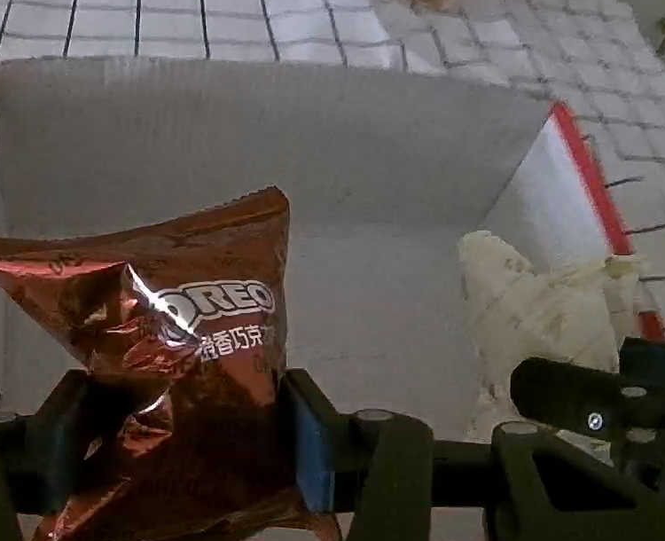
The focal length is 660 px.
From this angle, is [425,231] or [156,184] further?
[425,231]

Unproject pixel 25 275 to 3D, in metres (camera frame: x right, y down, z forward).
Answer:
(-0.064, 0.002, 0.129)

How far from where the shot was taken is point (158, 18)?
442 millimetres

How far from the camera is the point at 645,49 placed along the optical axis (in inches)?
24.25

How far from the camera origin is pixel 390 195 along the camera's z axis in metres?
0.366

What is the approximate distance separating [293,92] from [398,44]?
20.5 cm

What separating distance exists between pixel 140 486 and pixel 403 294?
259 millimetres

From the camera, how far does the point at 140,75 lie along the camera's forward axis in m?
0.263

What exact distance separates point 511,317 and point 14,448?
15.4 centimetres

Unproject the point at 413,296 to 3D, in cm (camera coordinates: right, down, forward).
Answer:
(4.6, 1.5, 37.0)

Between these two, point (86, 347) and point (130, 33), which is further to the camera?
point (130, 33)

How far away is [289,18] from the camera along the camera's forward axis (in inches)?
18.51

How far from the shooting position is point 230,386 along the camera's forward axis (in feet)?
0.422

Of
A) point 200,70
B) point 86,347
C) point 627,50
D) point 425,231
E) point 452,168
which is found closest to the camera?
point 86,347

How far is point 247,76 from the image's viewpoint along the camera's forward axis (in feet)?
0.909

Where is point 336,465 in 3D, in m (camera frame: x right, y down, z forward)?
(0.001, 0.031, 0.104)

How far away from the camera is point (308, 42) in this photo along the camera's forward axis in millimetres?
454

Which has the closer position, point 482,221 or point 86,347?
point 86,347

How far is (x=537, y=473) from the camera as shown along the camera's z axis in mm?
86

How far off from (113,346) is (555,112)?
0.272m

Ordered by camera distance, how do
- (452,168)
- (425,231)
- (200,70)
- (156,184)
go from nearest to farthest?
1. (200,70)
2. (156,184)
3. (452,168)
4. (425,231)

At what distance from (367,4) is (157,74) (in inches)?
10.97

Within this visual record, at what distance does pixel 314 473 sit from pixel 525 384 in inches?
3.93
